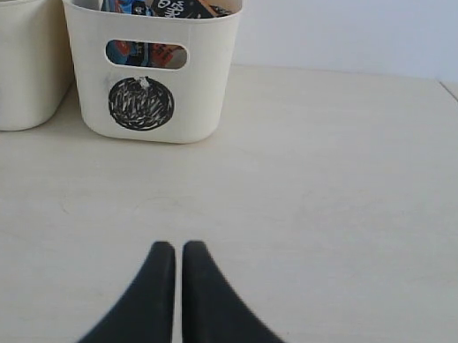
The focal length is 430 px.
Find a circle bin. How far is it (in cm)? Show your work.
Position in the image: (190, 92)
Edges: (72, 52), (232, 52)
Size in the image = 232 − 72 = 160 px
Physical size ≈ 15.7 cm
Distance from the camera = focal length × physical size ÷ size in the image = 430 × 15.7 ÷ 160 = 42.2 cm
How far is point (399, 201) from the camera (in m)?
0.42
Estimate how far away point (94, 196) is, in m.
0.40
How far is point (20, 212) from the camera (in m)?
0.38
